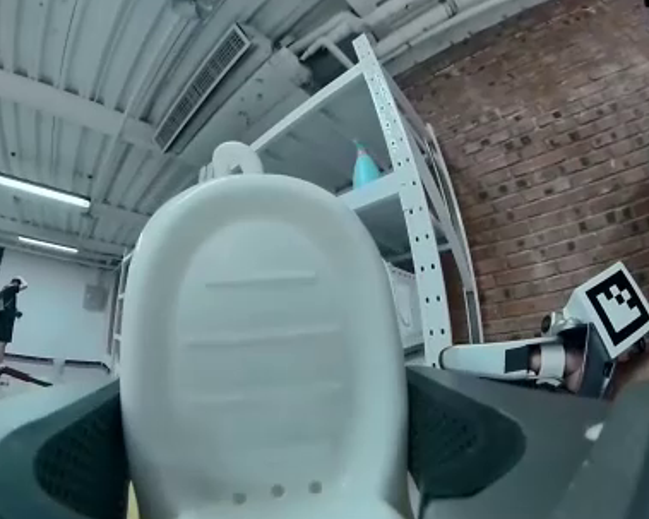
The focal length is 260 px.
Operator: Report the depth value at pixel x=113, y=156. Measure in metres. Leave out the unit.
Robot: 1.99
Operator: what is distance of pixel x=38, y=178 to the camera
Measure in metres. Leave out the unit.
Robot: 1.87
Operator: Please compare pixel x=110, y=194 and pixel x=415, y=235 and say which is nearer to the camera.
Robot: pixel x=415, y=235
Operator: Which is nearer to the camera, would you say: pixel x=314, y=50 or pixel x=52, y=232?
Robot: pixel x=314, y=50
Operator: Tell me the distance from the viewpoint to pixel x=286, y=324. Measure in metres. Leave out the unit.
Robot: 0.07
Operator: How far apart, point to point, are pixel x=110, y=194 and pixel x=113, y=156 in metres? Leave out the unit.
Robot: 0.93
